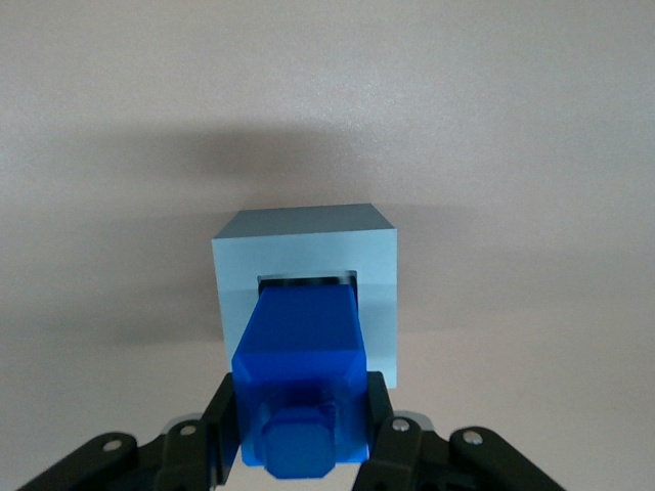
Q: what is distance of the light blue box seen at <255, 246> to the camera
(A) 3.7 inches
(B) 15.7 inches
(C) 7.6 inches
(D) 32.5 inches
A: (C) 7.6 inches
